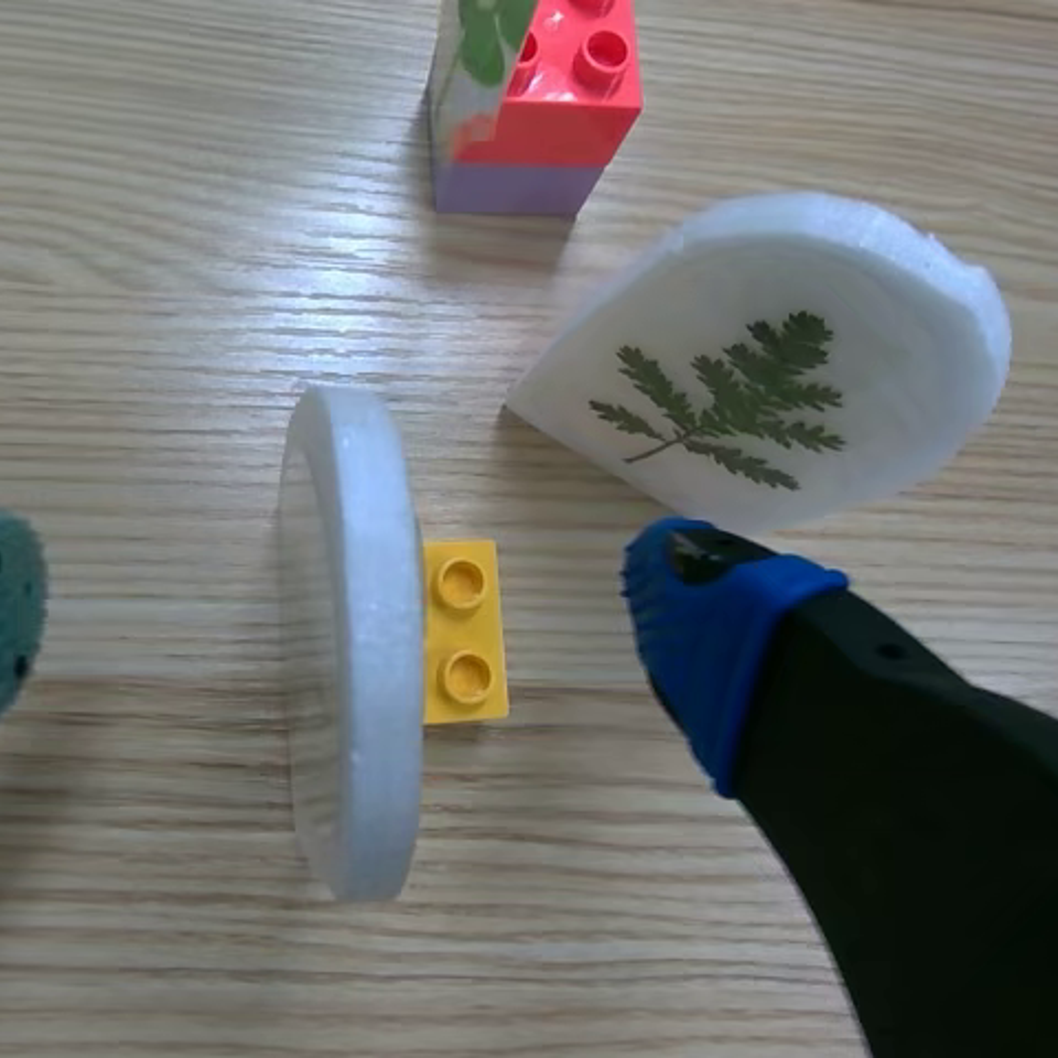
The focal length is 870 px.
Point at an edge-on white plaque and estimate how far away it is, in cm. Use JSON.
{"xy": [351, 664], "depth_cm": 9.0}
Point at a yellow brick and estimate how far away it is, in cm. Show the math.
Pixel: (461, 631)
Opposite edges: (462, 540), (467, 722)
Apparent size = √((467 − 462)² + (722 − 540)²) = 182 px
Physical size ≈ 3.3 cm
Distance = focal length × physical size ÷ apparent size = 870 × 3.3 ÷ 182 = 15.8 cm
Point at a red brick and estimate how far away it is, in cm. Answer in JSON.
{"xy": [545, 100], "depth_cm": 15.5}
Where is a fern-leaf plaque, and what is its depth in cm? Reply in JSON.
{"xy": [776, 386], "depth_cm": 12.7}
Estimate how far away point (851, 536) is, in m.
0.191
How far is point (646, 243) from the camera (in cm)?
19.7
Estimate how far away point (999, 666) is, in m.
0.190
